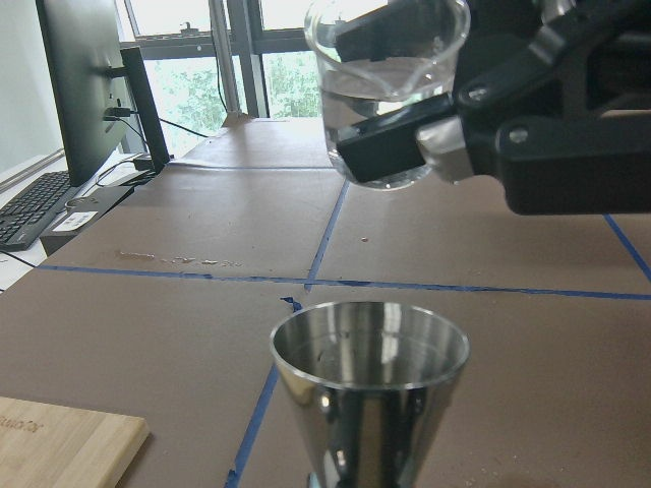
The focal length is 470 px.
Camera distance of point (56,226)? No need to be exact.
0.87 m

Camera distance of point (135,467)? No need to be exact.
0.37 m

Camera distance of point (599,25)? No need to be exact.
0.12 m

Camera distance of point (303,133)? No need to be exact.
1.16 m

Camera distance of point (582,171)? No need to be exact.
0.11 m

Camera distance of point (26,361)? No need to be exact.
0.49 m

